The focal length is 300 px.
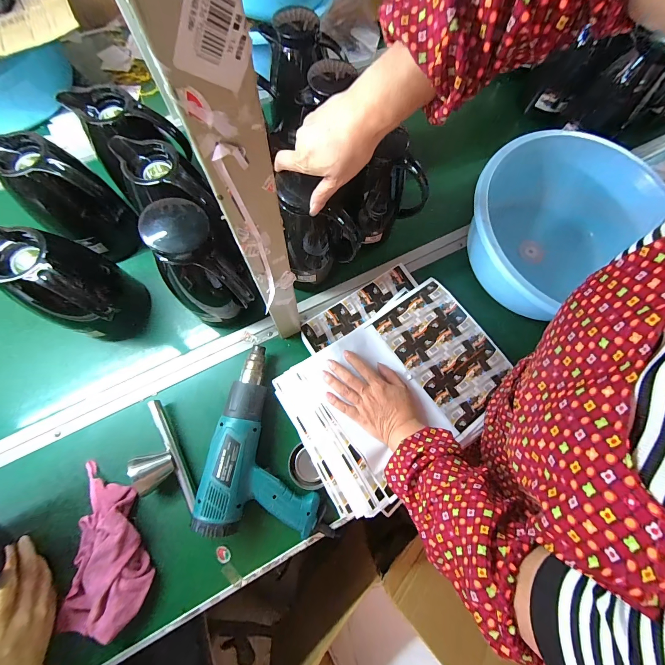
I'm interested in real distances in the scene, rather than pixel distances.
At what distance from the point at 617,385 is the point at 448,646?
2.307ft

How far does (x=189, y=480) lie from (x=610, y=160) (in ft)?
3.105

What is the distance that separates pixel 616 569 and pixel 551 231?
726mm

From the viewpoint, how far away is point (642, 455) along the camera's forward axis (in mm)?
176

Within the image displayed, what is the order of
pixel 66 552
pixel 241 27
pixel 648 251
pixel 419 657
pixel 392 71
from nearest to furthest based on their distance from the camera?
pixel 241 27
pixel 648 251
pixel 392 71
pixel 66 552
pixel 419 657

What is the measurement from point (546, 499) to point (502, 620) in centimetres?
9.7

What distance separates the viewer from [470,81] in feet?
0.868

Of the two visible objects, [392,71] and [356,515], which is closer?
[392,71]

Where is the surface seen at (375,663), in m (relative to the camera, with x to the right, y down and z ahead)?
(0.125, 0.952, 0.851)

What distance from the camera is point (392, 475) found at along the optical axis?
1.289 feet

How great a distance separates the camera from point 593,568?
18.5cm

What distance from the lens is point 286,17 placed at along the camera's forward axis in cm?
51.9

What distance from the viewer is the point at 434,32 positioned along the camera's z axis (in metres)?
0.238

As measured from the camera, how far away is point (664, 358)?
0.191m

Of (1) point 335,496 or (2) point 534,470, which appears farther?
(1) point 335,496

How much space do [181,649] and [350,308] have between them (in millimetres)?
938

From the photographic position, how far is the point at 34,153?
438mm

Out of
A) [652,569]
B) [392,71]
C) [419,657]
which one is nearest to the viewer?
[652,569]

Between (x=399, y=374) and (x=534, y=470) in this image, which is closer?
(x=534, y=470)

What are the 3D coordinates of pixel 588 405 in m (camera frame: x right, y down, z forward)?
(0.188, 0.054, 0.217)

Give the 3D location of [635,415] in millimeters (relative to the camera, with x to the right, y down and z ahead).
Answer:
(193, 53, 188)

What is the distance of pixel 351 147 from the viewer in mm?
320

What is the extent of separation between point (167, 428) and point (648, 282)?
1.996ft
